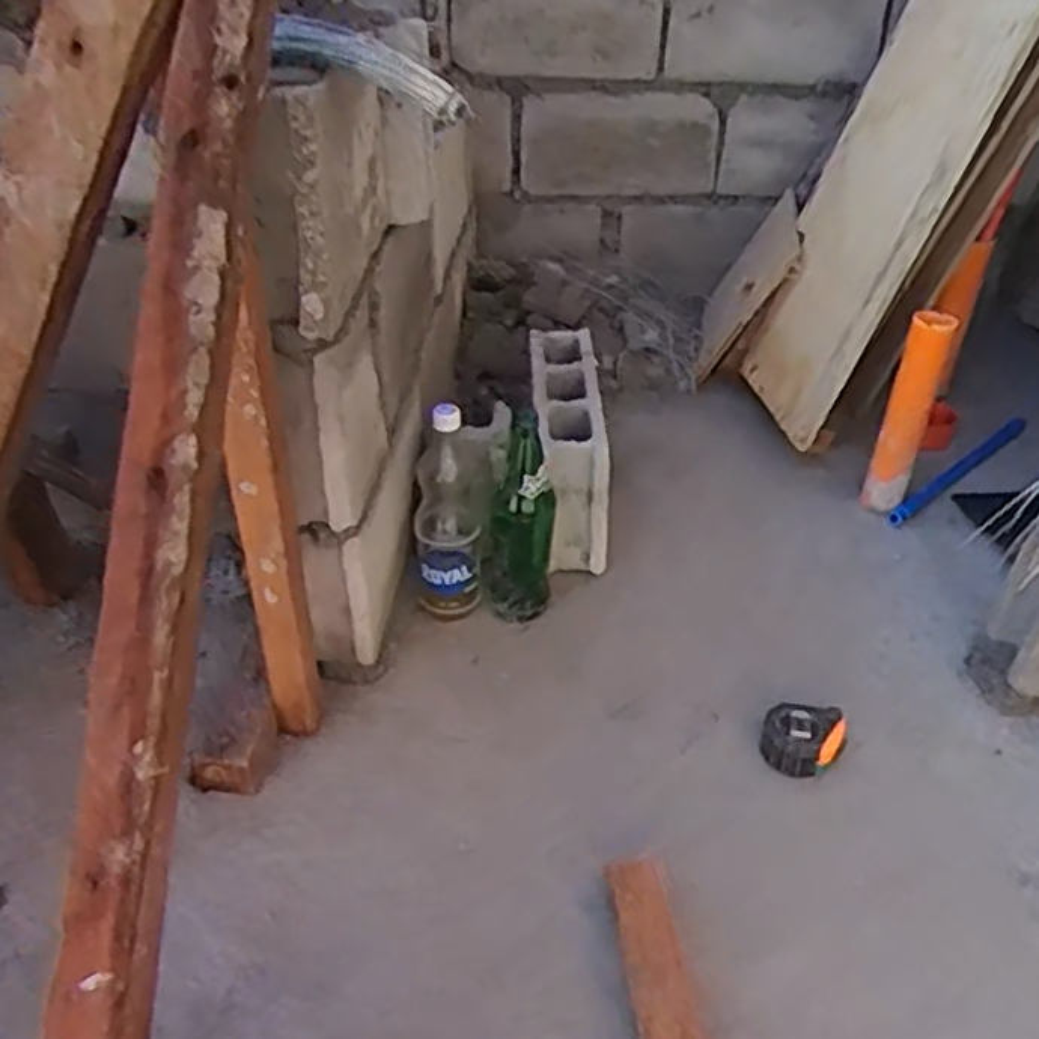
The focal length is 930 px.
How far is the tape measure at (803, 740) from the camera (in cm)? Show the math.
Edge pixels: (759, 741), (846, 741)
True size: about 9.6 cm
Size in pixels = 846 - 759 = 87 px
Depth = focal length * true size / size in pixels = 930 * 9.6 / 87 = 102.6 cm
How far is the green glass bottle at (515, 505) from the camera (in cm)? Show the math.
Edge pixels: (527, 413), (513, 622)
True size: about 26.2 cm
Size in pixels = sqrt((527 - 513)^2 + (622 - 413)^2) = 209 px
Depth = focal length * true size / size in pixels = 930 * 26.2 / 209 = 116.6 cm
